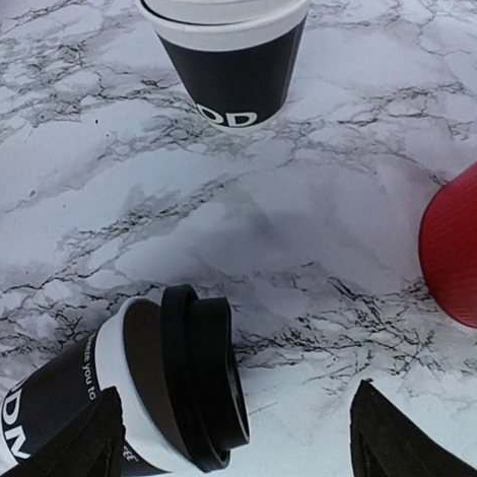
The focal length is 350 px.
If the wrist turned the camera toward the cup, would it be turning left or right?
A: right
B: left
B

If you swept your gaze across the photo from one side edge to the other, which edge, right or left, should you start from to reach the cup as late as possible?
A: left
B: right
B

